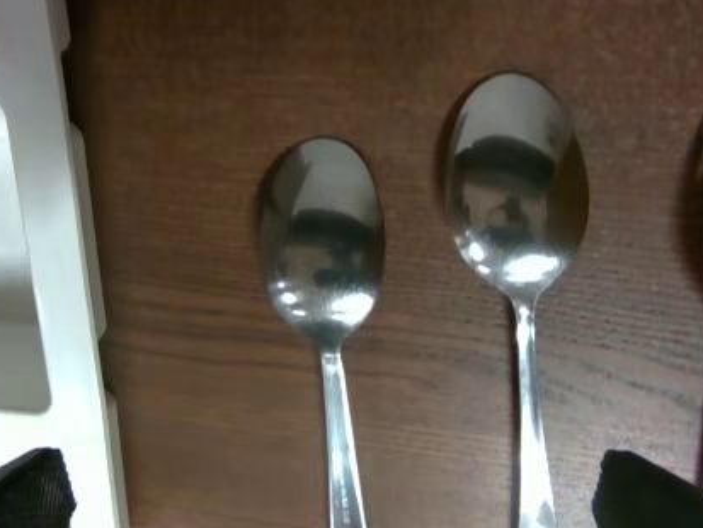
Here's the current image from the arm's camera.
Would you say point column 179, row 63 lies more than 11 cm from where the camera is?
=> Yes.
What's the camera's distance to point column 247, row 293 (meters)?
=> 0.204 m from the camera.
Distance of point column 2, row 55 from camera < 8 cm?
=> No.
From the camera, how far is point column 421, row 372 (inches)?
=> Close to 7.9 in.
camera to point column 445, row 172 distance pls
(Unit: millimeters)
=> Estimated at 183 mm.
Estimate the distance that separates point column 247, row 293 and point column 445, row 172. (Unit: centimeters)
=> Around 8.3 cm.
